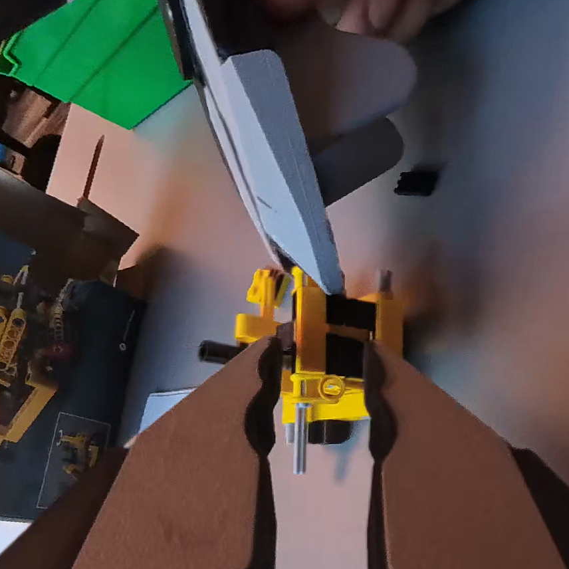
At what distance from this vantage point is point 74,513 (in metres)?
0.078

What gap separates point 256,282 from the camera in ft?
0.854

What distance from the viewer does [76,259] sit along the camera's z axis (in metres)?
0.340

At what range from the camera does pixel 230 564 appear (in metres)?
0.068

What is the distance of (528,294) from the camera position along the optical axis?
152mm

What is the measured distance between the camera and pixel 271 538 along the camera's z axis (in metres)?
0.074

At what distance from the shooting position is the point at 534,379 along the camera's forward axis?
14.0 centimetres
